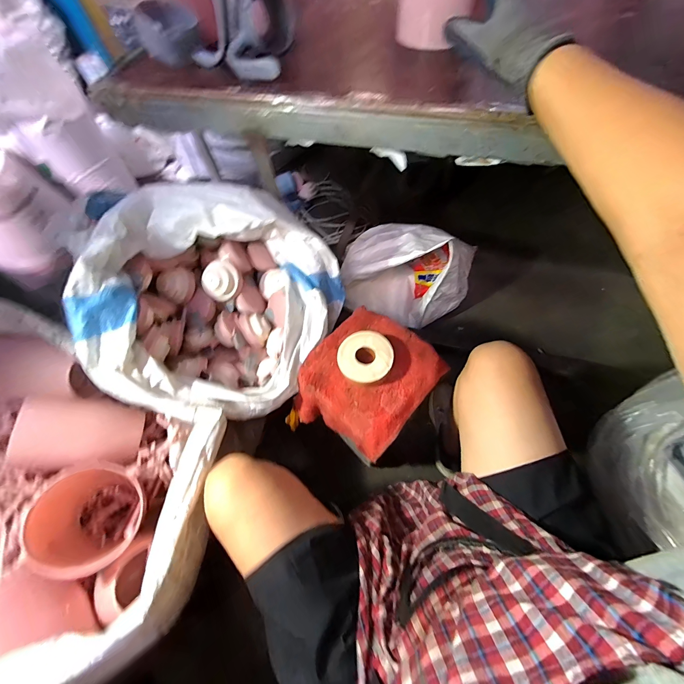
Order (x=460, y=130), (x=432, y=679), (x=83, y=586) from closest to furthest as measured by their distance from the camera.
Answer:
1. (x=432, y=679)
2. (x=460, y=130)
3. (x=83, y=586)

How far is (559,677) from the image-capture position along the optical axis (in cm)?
17.5

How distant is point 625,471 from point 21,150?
82.04 inches

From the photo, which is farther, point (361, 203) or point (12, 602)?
point (361, 203)

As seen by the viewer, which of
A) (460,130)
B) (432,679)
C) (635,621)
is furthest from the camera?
(460,130)

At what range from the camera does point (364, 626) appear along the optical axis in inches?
15.21

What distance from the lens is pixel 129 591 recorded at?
492mm

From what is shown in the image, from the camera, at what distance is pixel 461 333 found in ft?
3.369

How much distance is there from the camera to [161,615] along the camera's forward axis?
434 mm

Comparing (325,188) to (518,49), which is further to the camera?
(325,188)

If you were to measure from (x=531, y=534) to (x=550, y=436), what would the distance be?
131 mm

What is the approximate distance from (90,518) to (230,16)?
944 millimetres

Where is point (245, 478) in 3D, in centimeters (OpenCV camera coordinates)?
(-13.6, 19.2, 44.4)

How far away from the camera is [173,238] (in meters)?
0.597

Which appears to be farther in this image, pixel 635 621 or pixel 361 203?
pixel 361 203

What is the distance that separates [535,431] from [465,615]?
281 millimetres

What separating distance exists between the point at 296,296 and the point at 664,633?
65.7 cm

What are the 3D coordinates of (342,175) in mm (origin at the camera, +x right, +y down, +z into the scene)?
(3, -769, 1453)

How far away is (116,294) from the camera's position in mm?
530

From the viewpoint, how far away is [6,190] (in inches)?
44.33

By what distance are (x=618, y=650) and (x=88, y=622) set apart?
706 mm

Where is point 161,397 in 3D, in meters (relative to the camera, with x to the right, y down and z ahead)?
(-0.315, 0.097, 0.549)

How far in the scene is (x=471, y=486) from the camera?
0.469 m
